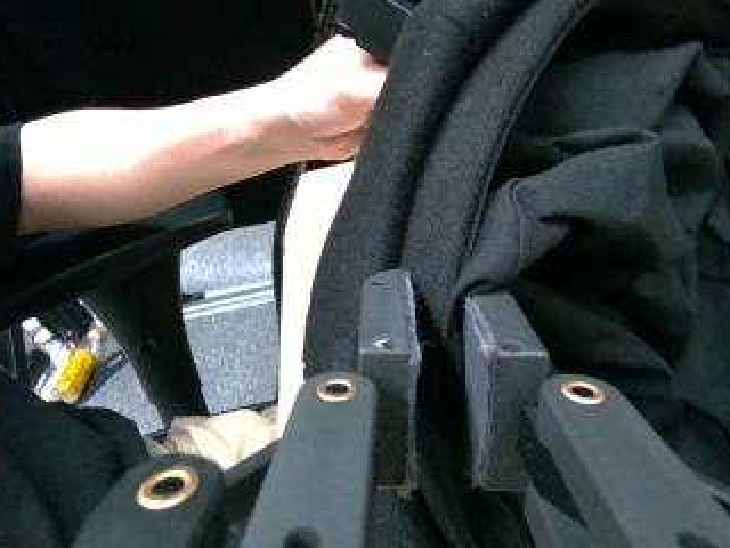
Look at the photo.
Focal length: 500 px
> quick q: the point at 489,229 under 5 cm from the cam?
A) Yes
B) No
B
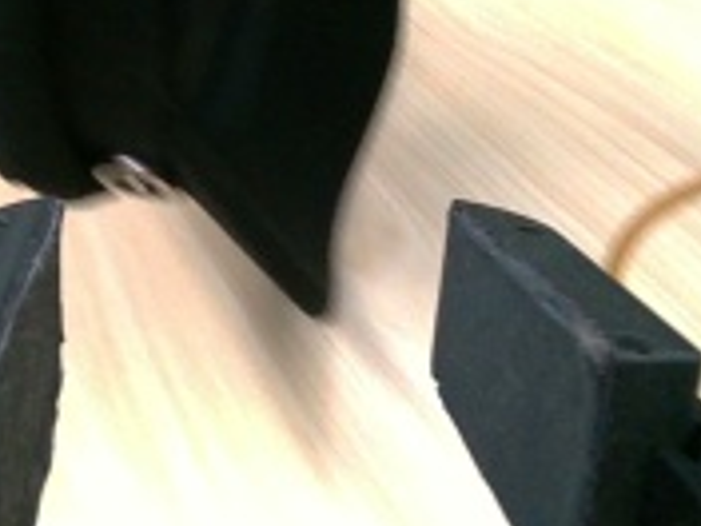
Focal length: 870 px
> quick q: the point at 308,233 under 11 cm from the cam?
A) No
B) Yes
A
